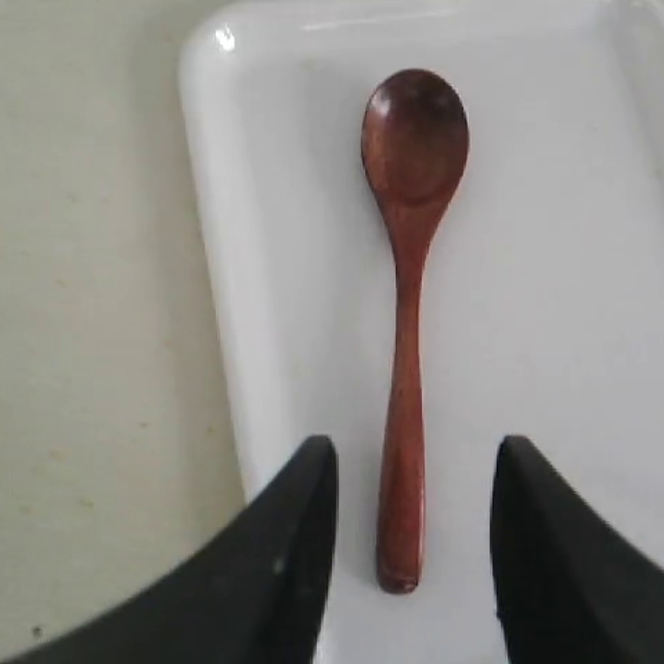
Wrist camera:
<question>Which way should you move, and how far in each direction, so you point directly at the spoon @ [415, 130]?</question>
<answer>0.0 cm to the left / 4.3 cm up</answer>
<question>How far is the tray @ [596, 318] from the end effector fingertips?</question>
<answer>16.0 cm</answer>
<question>Give the along-axis distance from the fingertip plane to the spoon @ [415, 130].</question>
<answer>16.1 cm</answer>
